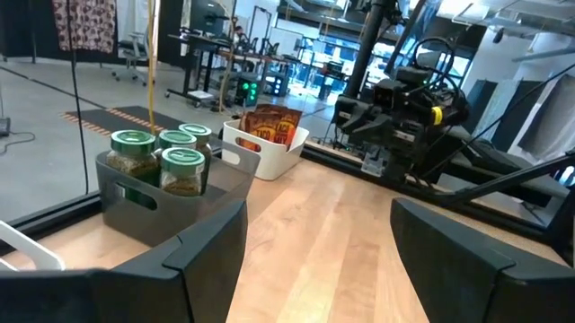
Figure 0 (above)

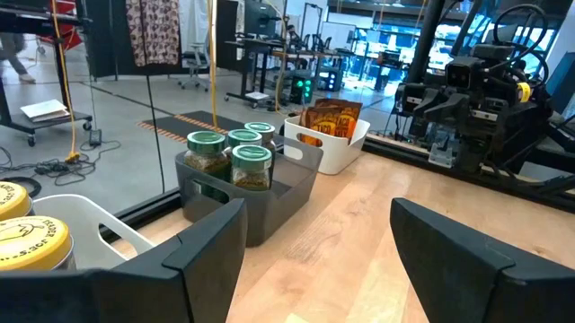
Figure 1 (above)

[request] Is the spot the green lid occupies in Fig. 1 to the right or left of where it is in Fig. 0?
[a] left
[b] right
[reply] b
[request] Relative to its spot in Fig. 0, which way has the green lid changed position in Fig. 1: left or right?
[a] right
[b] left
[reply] a
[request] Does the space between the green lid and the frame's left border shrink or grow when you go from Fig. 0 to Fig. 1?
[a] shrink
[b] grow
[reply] b
